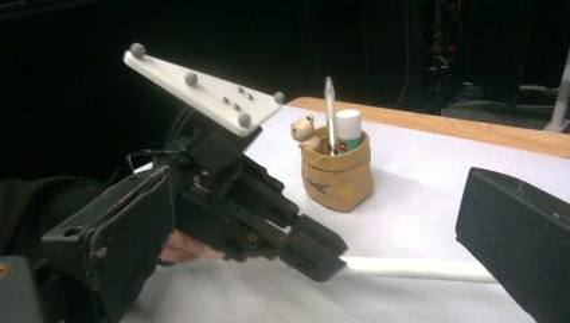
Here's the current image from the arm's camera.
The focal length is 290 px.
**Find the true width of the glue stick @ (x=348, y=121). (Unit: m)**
approx. 0.024 m

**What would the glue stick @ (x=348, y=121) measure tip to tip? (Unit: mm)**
approx. 44 mm

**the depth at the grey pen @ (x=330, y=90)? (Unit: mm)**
approx. 351 mm

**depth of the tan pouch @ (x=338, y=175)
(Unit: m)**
approx. 0.307 m

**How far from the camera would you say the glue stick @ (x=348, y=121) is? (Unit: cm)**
approx. 29.9 cm

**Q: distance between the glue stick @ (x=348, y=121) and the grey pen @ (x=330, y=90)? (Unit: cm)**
approx. 6.9 cm

